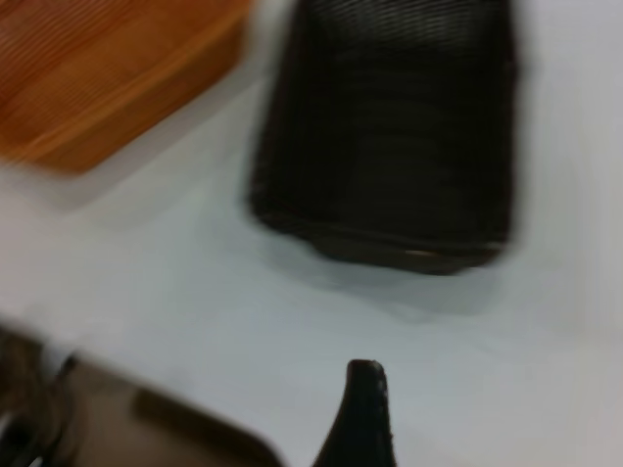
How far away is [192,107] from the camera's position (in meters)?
0.59

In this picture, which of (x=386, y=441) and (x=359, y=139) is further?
(x=359, y=139)

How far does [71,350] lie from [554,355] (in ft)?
1.27

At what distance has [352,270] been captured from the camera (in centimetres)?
50.6

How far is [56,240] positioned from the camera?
1.783ft

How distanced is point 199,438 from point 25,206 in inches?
10.95

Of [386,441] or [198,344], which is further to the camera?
[198,344]

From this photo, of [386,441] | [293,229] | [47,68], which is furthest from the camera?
[47,68]

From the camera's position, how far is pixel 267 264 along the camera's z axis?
0.52m

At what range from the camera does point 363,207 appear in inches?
20.59

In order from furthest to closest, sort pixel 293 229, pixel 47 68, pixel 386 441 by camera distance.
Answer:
pixel 47 68 → pixel 293 229 → pixel 386 441

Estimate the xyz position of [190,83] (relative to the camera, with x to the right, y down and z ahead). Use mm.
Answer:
(-112, -139, 556)

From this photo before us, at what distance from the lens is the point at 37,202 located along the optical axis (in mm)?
562

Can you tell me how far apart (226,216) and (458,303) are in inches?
8.48

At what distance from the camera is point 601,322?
0.47 meters

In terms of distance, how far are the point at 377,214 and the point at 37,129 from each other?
1.120 feet

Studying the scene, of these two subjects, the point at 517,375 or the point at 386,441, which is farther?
the point at 517,375

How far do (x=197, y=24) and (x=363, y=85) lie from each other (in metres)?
0.19

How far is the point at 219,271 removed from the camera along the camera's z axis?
0.52 metres

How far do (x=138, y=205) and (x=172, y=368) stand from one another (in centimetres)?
15.9

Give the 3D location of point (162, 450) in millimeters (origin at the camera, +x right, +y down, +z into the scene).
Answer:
(-114, 166, 454)

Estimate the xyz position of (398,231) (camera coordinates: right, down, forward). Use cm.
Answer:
(7.4, -0.2, 51.1)

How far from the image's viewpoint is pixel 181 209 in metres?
0.55
